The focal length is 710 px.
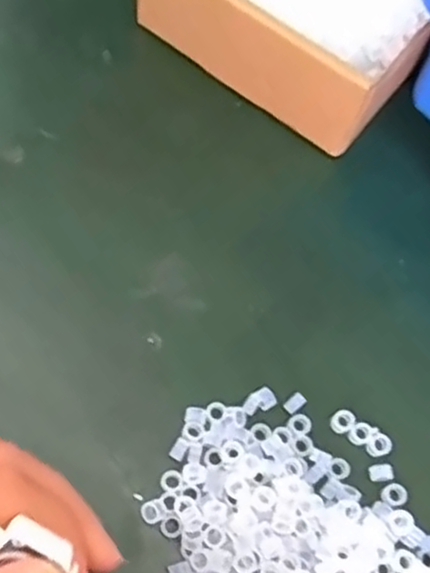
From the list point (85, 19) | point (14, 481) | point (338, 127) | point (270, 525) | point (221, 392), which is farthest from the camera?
point (85, 19)

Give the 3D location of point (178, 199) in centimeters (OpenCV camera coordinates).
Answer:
(-1.8, -4.1, 34.7)

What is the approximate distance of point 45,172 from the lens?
33.8 centimetres

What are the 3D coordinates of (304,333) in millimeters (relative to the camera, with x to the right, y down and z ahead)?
(40, 22, 322)

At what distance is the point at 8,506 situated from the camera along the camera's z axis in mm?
198

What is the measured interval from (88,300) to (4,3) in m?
0.180

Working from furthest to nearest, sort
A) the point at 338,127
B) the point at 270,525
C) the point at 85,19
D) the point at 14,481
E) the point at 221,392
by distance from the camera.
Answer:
the point at 85,19, the point at 338,127, the point at 221,392, the point at 270,525, the point at 14,481

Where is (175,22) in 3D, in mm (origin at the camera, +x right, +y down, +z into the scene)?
(-20, -129, 359)

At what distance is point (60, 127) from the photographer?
35.3cm

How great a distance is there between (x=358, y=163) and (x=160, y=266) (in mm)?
114

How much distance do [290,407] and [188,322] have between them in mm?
57

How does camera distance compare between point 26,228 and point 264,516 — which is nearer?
point 264,516

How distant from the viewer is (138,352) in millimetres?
306

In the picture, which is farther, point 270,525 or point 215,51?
point 215,51

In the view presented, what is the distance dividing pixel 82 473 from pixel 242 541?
6.9 centimetres

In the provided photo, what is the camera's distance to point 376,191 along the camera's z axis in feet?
1.182

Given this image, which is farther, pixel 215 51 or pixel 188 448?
pixel 215 51

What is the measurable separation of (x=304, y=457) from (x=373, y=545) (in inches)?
1.66

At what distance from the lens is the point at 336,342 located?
0.323 metres

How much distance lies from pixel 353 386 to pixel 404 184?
0.111 m

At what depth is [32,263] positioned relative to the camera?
1.057 feet

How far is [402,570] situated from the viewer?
279 mm

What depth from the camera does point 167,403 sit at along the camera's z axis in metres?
0.295
